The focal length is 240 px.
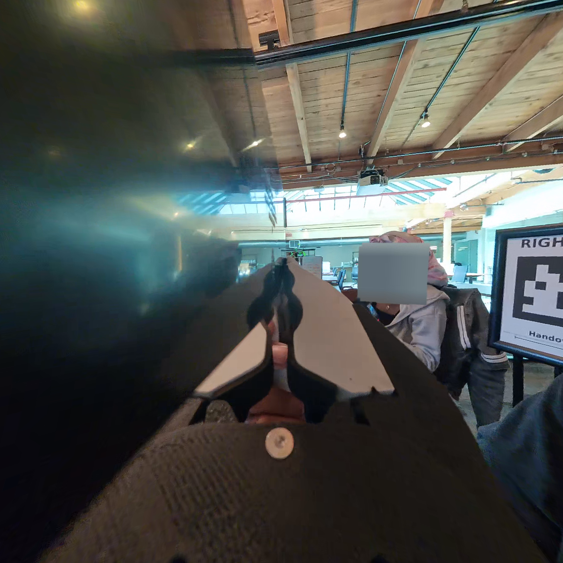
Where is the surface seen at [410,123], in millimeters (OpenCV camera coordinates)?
(2141, -2630, 3934)

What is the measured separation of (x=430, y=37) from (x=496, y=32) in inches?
25.95

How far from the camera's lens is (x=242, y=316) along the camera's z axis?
8.9cm

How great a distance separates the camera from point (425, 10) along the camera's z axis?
79.20 inches

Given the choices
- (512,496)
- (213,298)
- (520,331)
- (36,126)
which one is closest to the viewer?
(36,126)

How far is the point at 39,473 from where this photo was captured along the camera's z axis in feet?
0.144

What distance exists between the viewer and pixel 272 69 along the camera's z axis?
111.27 inches

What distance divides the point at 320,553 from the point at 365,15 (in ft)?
11.318

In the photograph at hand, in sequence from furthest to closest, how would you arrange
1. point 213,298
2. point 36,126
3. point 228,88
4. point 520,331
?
point 520,331
point 228,88
point 213,298
point 36,126

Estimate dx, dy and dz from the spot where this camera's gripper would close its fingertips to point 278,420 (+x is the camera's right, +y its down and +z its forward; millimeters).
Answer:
(-2, 105, 18)

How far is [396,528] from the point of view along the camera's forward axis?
39mm

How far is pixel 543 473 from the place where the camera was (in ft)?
0.866

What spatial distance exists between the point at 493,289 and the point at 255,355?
0.795m

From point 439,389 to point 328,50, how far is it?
115.13 inches

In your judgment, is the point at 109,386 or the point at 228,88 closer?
the point at 109,386

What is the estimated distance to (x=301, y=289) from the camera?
10.3 centimetres

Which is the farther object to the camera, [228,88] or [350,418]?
[228,88]

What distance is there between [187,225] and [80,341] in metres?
0.043

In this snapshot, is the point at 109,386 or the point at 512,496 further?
the point at 512,496

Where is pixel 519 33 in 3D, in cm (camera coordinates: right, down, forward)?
(246.2, -256.5, 244.1)

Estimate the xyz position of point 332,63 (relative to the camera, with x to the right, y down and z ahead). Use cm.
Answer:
(58.9, -254.1, 274.9)

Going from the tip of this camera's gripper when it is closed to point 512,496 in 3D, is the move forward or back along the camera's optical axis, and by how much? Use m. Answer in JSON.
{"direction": "forward", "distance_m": 0.142}

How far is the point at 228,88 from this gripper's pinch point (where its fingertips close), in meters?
0.206

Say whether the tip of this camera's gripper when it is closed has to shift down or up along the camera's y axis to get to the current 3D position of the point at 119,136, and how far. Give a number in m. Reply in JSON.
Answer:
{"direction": "up", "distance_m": 0.023}

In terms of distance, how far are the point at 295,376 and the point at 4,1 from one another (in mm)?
88

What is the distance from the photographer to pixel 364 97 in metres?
3.336

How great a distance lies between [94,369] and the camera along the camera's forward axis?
0.174ft
